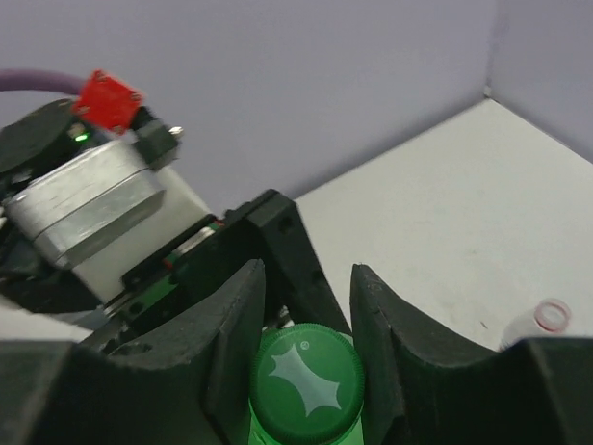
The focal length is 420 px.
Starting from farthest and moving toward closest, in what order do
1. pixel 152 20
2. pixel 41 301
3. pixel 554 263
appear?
pixel 554 263, pixel 152 20, pixel 41 301

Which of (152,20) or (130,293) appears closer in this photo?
(130,293)

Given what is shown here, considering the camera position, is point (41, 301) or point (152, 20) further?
point (152, 20)

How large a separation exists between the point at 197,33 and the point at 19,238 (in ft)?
1.262

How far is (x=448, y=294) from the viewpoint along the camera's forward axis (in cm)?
62.4

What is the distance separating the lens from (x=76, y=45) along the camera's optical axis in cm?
51.4

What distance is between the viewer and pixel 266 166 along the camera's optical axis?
75.0 cm

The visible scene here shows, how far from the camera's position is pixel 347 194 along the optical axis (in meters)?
0.797

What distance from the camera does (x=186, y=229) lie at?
19.4 cm

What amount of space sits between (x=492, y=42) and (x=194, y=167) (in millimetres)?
608

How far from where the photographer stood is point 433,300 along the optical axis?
62.4 cm

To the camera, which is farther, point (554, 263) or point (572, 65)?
point (572, 65)

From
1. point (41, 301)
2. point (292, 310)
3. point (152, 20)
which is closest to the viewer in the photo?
point (292, 310)

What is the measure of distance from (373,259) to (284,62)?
34.4 cm

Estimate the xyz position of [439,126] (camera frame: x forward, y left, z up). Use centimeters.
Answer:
(85.1, -29.7, 19.8)

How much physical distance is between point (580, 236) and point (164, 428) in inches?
28.84

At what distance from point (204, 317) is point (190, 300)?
0.319 ft

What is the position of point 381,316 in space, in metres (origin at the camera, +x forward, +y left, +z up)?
(0.095, -0.019, -0.021)

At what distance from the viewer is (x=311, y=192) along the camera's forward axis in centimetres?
82.3

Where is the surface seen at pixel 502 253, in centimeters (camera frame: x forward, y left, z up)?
(64.3, -32.5, -4.9)

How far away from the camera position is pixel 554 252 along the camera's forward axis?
2.038 feet

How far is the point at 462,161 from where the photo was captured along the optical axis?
0.778 meters

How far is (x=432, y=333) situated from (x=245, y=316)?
49 millimetres
